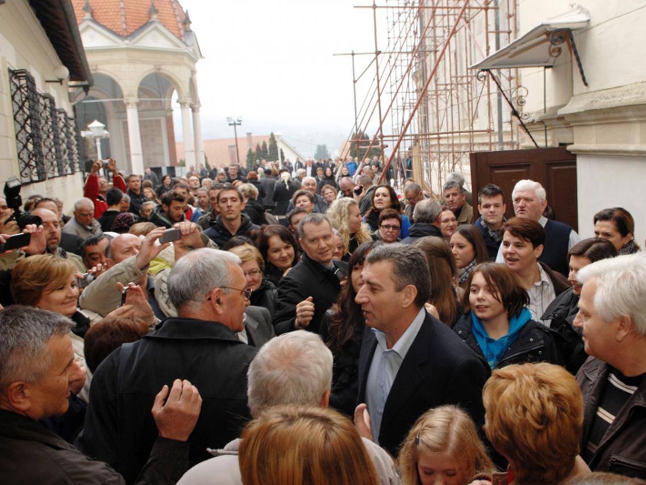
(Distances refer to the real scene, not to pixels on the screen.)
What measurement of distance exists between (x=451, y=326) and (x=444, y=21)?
612 inches

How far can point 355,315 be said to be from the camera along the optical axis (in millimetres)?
3876

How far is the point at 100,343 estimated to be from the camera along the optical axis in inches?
133

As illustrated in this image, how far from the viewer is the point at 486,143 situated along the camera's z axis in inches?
520

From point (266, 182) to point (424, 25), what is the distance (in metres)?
8.87

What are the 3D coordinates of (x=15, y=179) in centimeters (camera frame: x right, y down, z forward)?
(-287, -59, 617)

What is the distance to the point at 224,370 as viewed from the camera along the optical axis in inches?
108

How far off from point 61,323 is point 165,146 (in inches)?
1584

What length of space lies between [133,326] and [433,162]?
60.0 feet

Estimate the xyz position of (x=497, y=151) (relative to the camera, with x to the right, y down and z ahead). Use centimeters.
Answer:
(238, -124, 887)

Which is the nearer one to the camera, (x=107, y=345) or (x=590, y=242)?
(x=107, y=345)

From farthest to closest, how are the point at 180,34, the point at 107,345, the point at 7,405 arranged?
the point at 180,34 > the point at 107,345 > the point at 7,405

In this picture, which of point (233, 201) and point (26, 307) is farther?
point (233, 201)

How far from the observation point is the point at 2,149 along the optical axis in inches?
292

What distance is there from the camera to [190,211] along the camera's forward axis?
9957 mm

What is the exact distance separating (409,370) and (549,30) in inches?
225

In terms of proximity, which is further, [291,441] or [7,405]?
[7,405]

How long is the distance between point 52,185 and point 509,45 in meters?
8.50

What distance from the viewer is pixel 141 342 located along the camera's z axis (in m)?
2.86

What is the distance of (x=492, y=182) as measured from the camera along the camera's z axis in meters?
8.95

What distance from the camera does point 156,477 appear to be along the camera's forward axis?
248cm

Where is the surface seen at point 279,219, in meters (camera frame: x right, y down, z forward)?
(-0.74, -0.39, 11.26)

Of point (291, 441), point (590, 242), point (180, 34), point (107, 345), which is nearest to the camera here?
point (291, 441)
